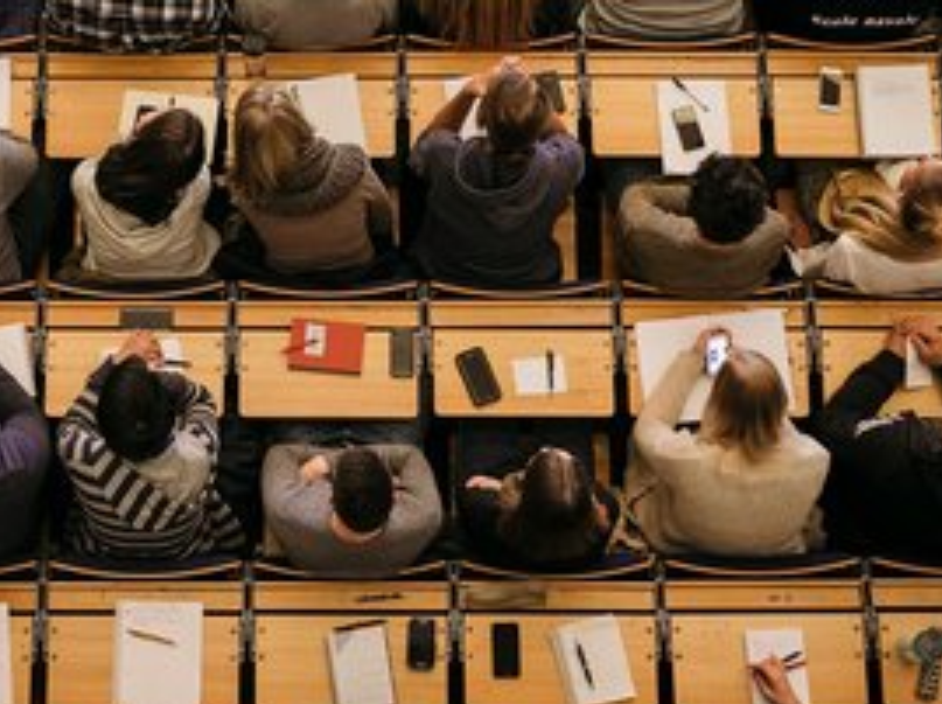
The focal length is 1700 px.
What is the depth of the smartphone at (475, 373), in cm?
626.2
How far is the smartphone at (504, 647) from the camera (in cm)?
590.6
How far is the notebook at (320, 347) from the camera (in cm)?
625.8
